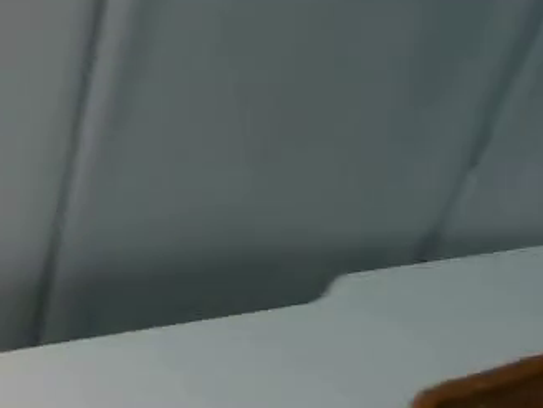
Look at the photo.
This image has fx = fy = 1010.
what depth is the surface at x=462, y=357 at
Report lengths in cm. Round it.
89

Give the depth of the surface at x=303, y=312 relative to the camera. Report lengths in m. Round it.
0.89

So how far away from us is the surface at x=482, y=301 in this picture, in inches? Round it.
38

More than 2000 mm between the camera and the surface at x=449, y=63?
no

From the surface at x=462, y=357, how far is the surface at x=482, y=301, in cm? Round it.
9

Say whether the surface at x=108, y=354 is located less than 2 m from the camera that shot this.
yes

